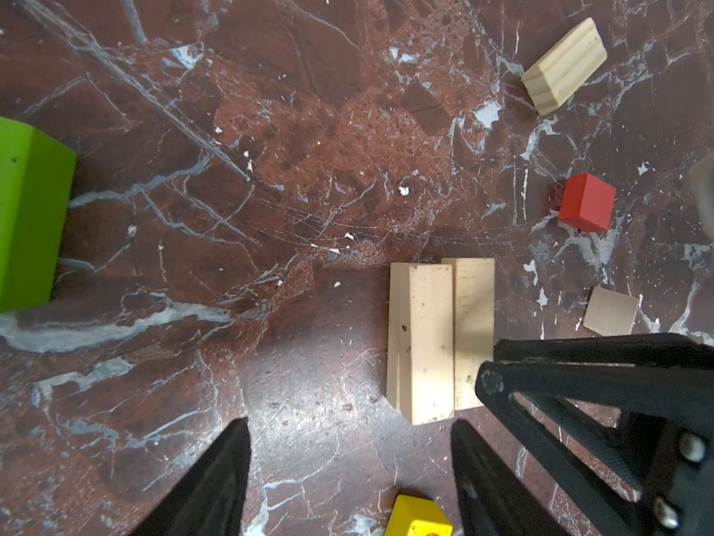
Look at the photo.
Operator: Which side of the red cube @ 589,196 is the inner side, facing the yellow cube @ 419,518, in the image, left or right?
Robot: Left.
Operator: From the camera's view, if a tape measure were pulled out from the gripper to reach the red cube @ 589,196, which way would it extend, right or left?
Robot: Right.
